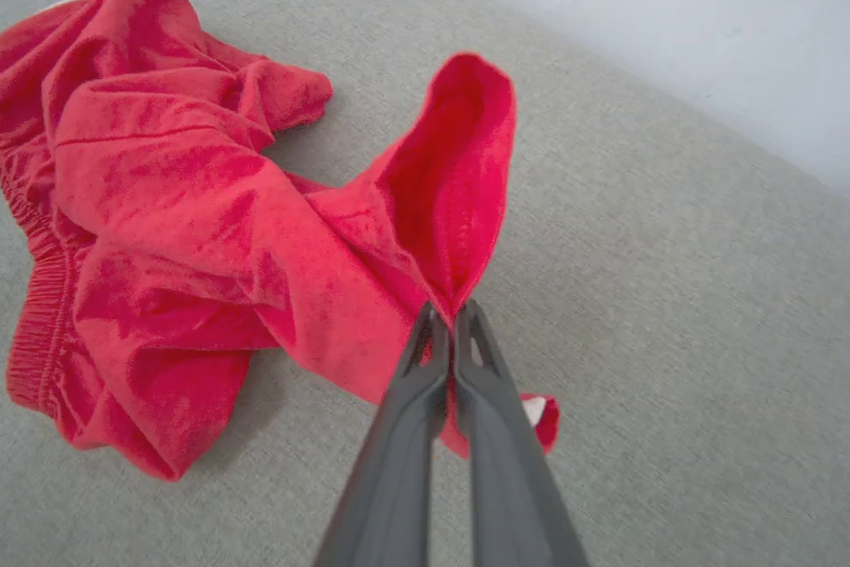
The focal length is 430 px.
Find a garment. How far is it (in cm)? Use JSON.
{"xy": [210, 260], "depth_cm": 16.2}
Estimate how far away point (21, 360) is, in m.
0.187
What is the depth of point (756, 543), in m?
0.190
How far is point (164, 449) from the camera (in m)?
0.171
